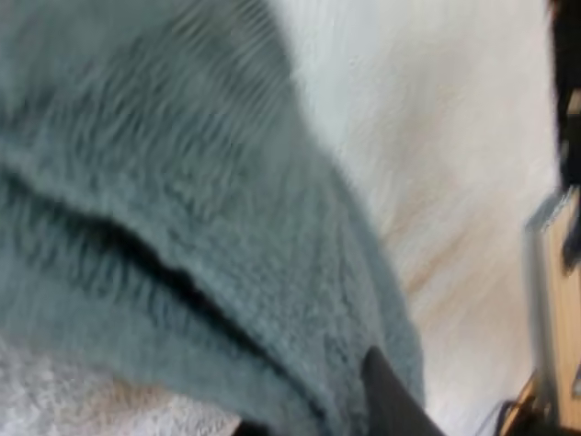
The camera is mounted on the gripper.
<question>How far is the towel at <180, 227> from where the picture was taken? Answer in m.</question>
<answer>0.118 m</answer>
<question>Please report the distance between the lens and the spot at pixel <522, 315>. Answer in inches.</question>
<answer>16.6 in</answer>
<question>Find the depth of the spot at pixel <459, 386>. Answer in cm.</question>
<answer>34.6 cm</answer>
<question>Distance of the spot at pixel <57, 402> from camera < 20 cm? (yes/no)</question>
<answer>yes</answer>
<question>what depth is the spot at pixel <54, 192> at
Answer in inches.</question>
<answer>4.1 in</answer>
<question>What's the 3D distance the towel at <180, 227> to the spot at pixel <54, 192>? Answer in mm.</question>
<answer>25 mm</answer>
